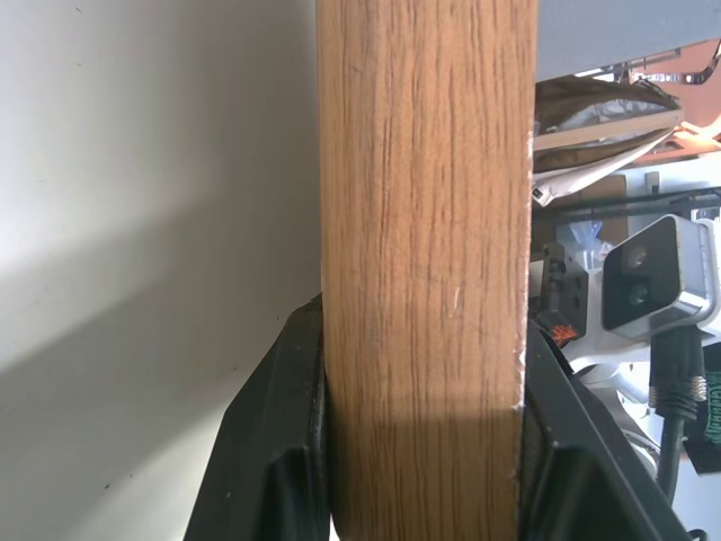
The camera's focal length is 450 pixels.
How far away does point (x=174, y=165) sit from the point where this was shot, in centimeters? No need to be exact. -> 10
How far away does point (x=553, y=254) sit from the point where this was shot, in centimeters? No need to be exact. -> 20
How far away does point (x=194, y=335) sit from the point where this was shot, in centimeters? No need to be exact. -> 10
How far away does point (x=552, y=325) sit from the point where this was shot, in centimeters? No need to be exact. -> 19
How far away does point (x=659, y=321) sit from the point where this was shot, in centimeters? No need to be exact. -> 16
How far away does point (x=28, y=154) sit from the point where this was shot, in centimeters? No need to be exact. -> 8
